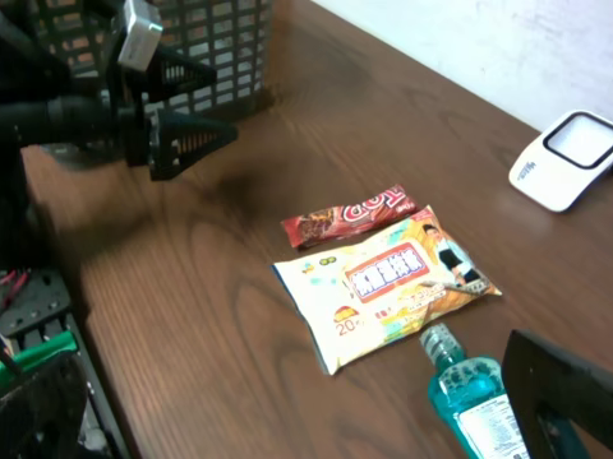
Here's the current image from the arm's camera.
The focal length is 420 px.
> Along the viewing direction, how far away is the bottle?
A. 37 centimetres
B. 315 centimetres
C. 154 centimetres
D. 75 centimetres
A
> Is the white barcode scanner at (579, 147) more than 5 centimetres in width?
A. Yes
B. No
A
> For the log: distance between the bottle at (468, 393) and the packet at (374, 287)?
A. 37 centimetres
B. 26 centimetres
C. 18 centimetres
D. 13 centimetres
D
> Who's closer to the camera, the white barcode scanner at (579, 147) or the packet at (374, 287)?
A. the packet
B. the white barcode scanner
A
